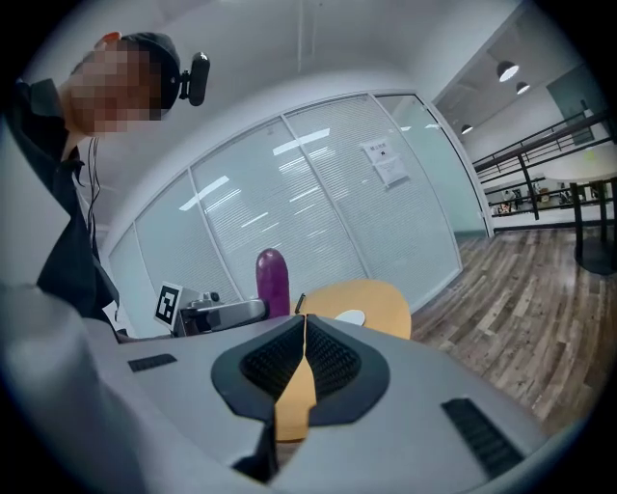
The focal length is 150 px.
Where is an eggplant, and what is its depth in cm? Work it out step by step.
Location: (273, 281)
Endpoints: (256, 284), (288, 281)
Apparent size = √((288 - 256)² + (284 - 281)²) = 32 px
True size ≈ 4.2 cm
Distance from the camera = focal length × true size / apparent size = 150 × 4.2 / 32 = 19.7 cm
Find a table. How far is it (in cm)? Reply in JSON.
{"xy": [376, 301], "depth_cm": 59.5}
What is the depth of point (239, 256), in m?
1.19
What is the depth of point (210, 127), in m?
1.17
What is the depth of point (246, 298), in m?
1.19
